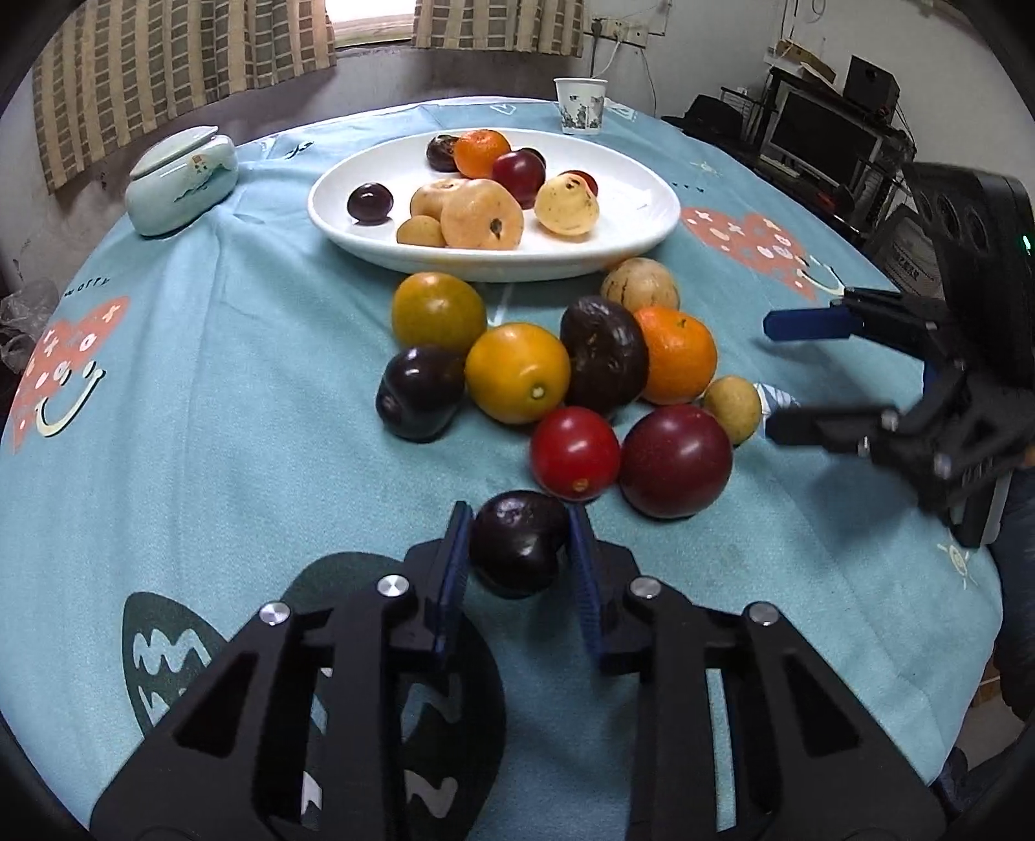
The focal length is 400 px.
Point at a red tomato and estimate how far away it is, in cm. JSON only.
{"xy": [576, 453], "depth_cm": 11.9}
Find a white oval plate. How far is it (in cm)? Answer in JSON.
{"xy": [638, 202], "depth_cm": 26.5}
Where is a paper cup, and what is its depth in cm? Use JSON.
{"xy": [580, 98], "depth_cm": 39.2}
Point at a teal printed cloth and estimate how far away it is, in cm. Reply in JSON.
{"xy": [195, 442], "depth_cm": 12.6}
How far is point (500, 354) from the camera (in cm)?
12.9
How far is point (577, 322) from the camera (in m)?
0.143
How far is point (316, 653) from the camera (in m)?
0.060
